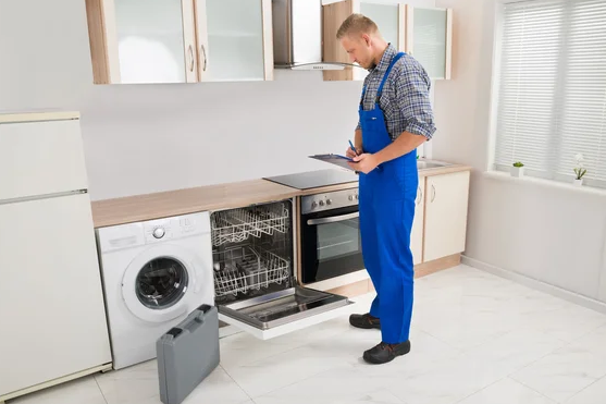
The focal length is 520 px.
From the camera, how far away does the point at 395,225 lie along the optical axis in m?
2.59

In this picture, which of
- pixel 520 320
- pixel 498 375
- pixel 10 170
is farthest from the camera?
pixel 520 320

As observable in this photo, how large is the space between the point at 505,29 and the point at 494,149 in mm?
858

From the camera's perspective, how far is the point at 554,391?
8.06ft

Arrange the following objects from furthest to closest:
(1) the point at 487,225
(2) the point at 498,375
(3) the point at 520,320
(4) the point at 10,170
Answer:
(1) the point at 487,225, (3) the point at 520,320, (2) the point at 498,375, (4) the point at 10,170

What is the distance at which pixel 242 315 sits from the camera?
2617 mm

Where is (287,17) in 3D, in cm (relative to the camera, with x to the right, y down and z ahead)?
(-9, -110, 311)

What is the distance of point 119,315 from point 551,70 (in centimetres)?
306

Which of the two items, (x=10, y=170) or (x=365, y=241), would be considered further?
(x=365, y=241)

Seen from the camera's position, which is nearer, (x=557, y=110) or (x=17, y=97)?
(x=17, y=97)

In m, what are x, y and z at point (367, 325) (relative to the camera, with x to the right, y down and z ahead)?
(0.38, 0.73, 3.09)

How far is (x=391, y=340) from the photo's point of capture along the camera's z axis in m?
2.74

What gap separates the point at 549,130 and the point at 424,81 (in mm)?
1498

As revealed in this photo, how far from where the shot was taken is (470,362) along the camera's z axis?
2.73 metres

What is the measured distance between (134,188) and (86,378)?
1089mm

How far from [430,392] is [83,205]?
72.6 inches

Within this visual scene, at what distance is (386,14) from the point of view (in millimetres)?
3502

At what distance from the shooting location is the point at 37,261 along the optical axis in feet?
7.69

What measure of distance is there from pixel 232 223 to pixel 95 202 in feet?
2.58

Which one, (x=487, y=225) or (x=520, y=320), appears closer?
(x=520, y=320)

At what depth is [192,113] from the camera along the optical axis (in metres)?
3.24

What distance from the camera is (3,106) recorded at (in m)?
2.71

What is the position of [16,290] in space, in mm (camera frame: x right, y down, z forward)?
(-1266, 390, 2320)
